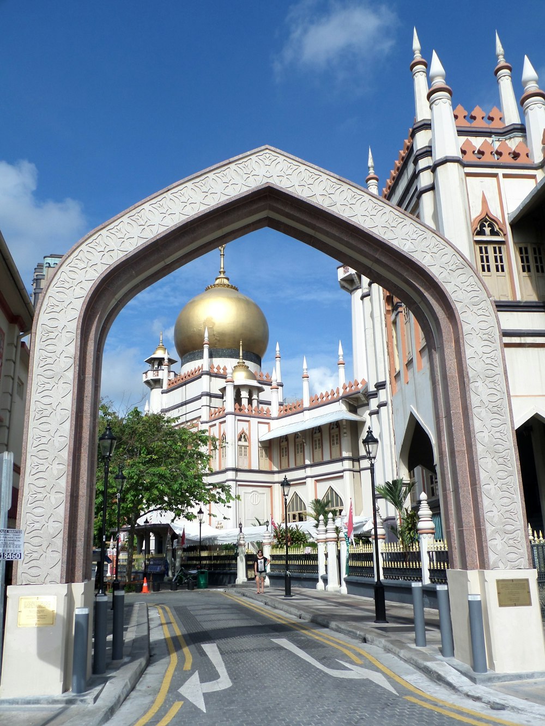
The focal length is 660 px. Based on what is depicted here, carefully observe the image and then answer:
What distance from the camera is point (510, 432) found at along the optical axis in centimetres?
909

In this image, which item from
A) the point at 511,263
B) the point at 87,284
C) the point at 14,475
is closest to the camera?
the point at 87,284

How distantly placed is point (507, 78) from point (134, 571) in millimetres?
36392

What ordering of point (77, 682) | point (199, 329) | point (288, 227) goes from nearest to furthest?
point (77, 682) → point (288, 227) → point (199, 329)

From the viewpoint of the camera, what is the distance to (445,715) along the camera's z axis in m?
6.59

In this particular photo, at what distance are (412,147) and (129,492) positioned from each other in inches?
724

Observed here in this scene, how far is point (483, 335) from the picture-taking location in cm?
946

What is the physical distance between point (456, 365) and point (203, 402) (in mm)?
41687

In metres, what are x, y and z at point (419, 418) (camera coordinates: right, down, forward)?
(4.61, 1.72, 20.64)

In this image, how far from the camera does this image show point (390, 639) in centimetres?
1057

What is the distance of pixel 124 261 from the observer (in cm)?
937

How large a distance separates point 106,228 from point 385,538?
17197 mm

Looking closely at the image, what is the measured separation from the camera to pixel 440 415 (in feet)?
32.1

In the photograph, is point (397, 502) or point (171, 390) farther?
point (171, 390)

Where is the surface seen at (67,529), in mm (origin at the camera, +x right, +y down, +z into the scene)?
(-2512, 2040, 8102)

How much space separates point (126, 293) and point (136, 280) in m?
0.27

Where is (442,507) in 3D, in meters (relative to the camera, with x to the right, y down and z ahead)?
(2.56, 2.18, 9.94)

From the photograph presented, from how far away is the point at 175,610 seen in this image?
19.3 meters

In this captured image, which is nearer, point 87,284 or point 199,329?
point 87,284

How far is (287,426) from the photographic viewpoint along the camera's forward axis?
47.6 metres

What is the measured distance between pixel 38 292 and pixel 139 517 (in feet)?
58.5

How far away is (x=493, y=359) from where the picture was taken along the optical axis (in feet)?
30.8
